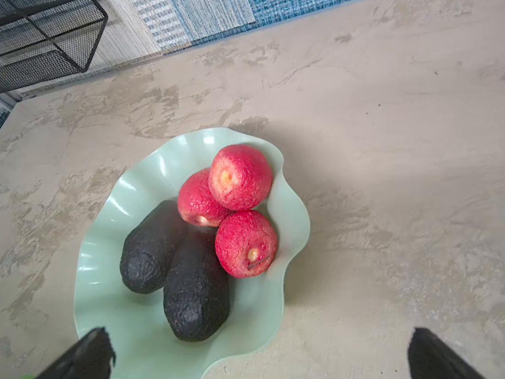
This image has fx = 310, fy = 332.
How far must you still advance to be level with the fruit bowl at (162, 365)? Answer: 8.8 cm
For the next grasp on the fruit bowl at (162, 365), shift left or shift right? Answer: left
